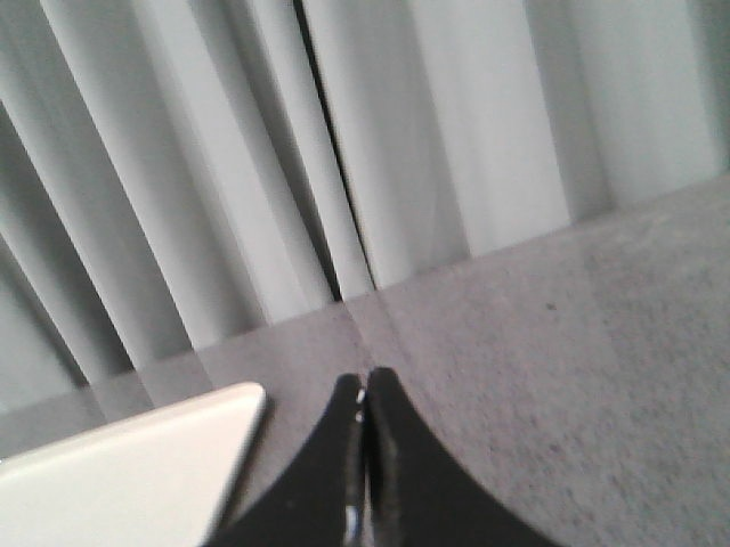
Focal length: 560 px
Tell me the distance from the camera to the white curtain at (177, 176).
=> The camera sees the white curtain at (177, 176) at a depth of 26.2 inches.
